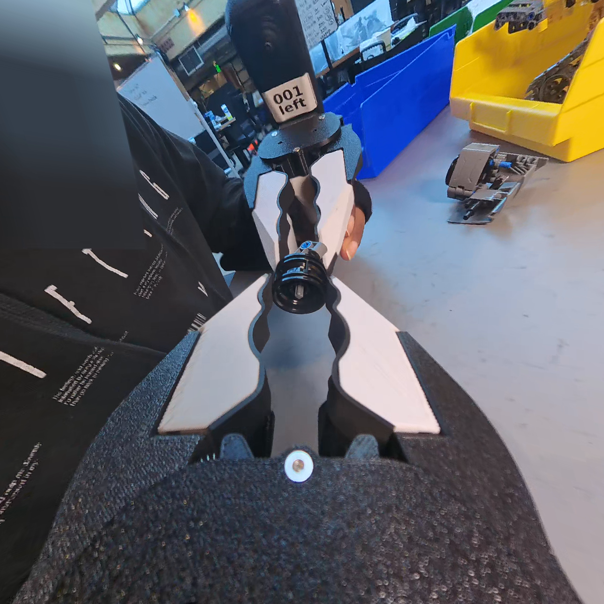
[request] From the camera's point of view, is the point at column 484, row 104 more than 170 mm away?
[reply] Yes
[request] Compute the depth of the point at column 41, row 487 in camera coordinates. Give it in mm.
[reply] Looks like 157 mm.
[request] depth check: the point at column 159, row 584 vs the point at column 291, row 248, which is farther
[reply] My answer is the point at column 291, row 248.
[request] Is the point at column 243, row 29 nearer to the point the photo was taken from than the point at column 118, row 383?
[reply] Yes
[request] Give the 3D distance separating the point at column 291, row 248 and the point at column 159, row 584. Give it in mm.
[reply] That's roughly 169 mm.
